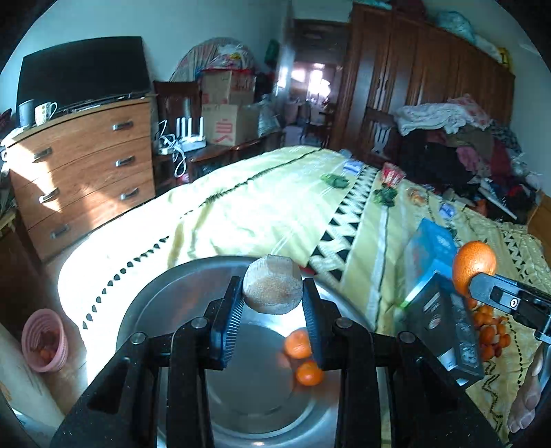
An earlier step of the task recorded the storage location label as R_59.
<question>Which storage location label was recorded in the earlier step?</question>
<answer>The storage location label recorded in the earlier step was R_59.</answer>
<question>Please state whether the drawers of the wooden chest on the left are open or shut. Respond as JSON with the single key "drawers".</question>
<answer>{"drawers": "shut"}</answer>
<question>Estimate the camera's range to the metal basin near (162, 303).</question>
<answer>About 8.3 inches.</answer>
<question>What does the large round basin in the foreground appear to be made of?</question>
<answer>Shiny metal</answer>
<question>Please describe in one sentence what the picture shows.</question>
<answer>A cluttered room is shown in which a black gripper holds a pale, round object over a large, shallow bowl containing orange fruits, while another gripper at the right holds an orange fruit near a patterned cloth with more fruits on it.</answer>
